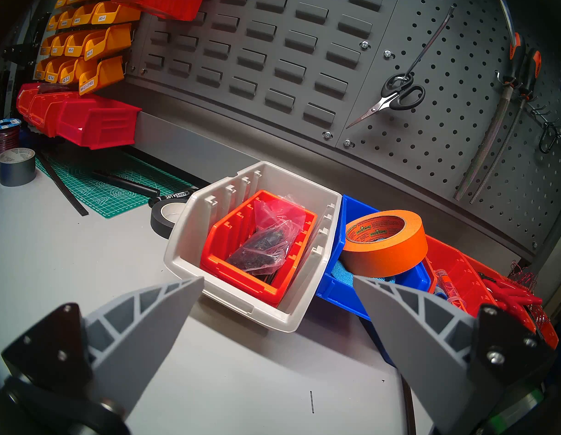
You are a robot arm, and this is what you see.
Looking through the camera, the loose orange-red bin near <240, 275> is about 24.1 centimeters away.
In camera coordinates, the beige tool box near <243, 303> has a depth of 21.0 centimeters.
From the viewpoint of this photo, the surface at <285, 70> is 35.5 centimeters away.
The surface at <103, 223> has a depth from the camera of 33.8 centimeters.
